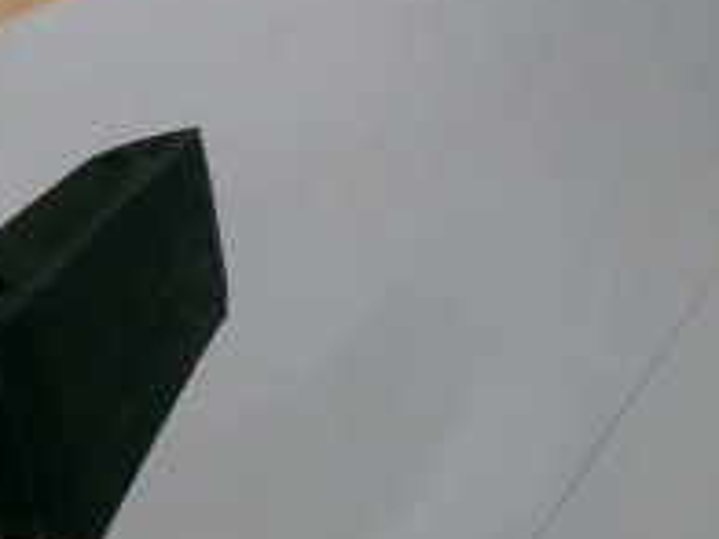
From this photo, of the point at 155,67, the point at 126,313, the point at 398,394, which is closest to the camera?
the point at 126,313

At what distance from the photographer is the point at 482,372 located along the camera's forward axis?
0.262 m

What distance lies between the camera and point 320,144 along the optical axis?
0.325m

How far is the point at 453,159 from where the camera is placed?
322 mm

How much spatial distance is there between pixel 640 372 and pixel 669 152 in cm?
11.6

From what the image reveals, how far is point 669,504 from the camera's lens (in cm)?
23.3

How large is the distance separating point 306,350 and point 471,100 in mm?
142

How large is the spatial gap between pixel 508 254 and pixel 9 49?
0.733 feet

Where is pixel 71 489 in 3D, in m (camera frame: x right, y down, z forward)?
(-0.024, 0.019, 0.075)

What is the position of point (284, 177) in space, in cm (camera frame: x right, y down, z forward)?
(-2.7, -3.5, 31.4)

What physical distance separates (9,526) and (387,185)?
0.249m

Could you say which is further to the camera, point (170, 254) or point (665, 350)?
point (665, 350)

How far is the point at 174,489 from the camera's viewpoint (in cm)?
24.0

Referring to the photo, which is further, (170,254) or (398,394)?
(398,394)

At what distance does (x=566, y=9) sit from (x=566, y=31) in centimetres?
1.9

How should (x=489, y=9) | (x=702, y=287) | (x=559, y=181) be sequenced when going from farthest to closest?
(x=489, y=9)
(x=559, y=181)
(x=702, y=287)

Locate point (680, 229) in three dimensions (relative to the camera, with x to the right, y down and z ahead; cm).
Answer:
(12.8, -1.6, 30.1)

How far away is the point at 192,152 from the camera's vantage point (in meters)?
0.091

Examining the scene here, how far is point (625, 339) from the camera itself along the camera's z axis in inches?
10.62

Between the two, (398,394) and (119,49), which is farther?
(119,49)

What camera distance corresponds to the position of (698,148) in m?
0.329

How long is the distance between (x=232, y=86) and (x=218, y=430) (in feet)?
0.514

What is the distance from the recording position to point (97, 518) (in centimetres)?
7.8
